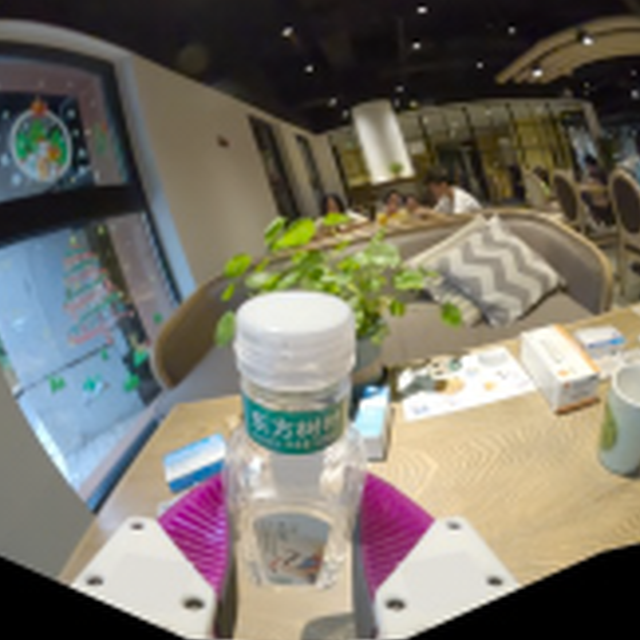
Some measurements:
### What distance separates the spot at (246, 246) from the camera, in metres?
2.53 m

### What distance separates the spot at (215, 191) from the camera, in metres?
2.20 m

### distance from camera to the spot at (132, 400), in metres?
1.28 m

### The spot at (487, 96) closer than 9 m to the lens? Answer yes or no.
Yes

